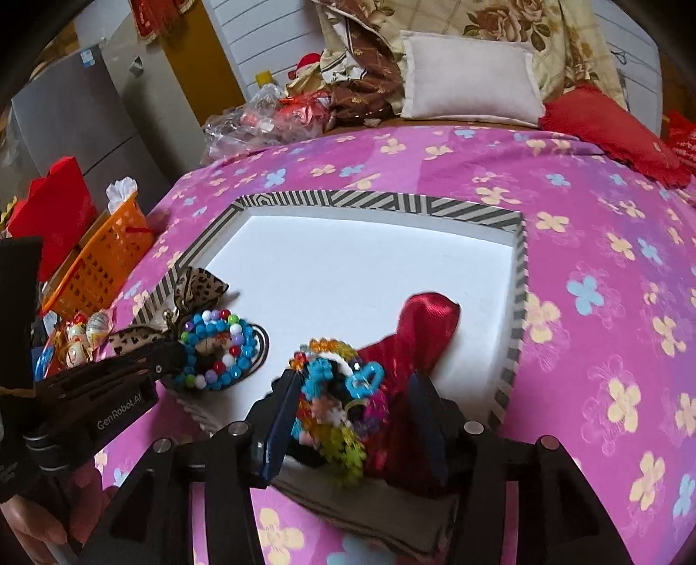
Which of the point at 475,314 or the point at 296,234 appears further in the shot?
the point at 296,234

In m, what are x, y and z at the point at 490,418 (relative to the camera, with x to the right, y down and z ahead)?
(0.067, 0.052, 0.109)

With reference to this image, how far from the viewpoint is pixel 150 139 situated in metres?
1.047

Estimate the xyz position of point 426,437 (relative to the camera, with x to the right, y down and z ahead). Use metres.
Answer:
(0.027, 0.044, 0.083)

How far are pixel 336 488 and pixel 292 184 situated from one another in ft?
1.308

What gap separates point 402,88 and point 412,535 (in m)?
0.892

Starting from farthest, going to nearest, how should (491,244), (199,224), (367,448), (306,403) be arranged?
(199,224)
(491,244)
(306,403)
(367,448)

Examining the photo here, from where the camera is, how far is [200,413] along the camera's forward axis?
0.167 m

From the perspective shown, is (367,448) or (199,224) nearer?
(367,448)

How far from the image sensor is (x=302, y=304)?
8.56 inches

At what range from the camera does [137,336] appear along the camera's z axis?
0.635 feet

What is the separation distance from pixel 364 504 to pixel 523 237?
7.70 inches

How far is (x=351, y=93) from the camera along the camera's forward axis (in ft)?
1.898

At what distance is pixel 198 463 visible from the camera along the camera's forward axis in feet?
0.202

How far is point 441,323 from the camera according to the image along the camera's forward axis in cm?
12.5

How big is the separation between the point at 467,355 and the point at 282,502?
148 mm

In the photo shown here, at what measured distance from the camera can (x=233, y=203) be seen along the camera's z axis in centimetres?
31.0
